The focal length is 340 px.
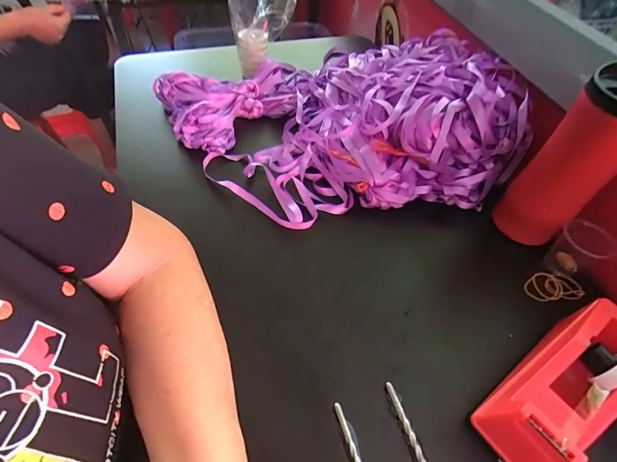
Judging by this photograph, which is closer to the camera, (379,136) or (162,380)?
(162,380)

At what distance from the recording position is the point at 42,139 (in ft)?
0.701

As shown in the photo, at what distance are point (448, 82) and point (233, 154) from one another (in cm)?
29.9

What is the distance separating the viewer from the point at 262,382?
308mm

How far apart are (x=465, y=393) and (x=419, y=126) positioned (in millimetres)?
283

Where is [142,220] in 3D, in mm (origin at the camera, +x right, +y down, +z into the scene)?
(-137, -8, 284)

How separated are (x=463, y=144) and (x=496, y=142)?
0.058 meters

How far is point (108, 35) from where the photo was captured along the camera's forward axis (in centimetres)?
107.8

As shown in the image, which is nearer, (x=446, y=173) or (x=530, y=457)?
(x=530, y=457)

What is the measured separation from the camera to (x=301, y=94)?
22.31 inches

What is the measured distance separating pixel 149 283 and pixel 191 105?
1.102 ft

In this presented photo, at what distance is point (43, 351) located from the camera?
18.8cm

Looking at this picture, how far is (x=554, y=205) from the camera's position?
0.358 meters

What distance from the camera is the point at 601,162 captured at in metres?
0.320

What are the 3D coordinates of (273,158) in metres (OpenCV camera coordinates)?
(-0.048, -0.100, 0.473)

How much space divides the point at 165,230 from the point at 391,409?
250 mm

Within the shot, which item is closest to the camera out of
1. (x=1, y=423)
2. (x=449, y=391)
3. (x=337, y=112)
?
(x=1, y=423)

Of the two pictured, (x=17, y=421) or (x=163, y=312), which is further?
(x=163, y=312)

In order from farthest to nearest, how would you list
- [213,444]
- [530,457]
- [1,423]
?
[530,457] > [213,444] > [1,423]

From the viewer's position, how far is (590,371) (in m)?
0.269

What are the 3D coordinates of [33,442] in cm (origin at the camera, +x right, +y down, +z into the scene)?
(-14.5, 11.2, 18.1)

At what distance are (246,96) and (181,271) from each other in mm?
344

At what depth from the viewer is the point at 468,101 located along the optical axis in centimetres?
40.7
